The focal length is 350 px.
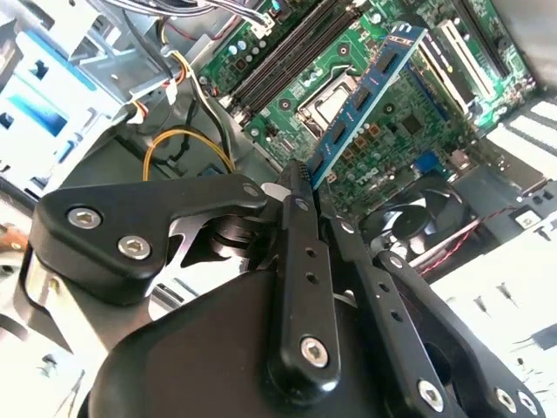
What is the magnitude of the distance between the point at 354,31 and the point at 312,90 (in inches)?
2.54

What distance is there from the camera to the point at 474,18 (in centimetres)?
30.4

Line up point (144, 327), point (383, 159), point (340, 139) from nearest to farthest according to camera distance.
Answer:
point (144, 327)
point (340, 139)
point (383, 159)

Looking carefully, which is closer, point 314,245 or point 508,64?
point 314,245

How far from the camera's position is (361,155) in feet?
1.232

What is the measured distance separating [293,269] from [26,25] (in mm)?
210

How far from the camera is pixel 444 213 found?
0.928ft

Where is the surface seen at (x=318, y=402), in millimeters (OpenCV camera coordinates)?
(8, 37, 64)

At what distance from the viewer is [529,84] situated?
335mm

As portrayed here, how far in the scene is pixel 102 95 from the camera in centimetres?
20.8

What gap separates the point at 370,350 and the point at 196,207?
0.058 m

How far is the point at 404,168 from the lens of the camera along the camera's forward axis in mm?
381

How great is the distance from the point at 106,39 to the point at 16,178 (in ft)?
0.562

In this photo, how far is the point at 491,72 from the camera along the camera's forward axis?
32.8 centimetres

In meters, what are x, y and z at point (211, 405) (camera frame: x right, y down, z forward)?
(-0.011, 0.033, 0.056)

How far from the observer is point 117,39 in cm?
32.3

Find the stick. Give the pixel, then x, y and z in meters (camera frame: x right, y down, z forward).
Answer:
[365, 99], at (0.037, -0.045, 0.146)

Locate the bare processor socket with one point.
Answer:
(335, 97)

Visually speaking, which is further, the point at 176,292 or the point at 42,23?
the point at 176,292

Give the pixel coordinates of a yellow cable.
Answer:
(183, 131)
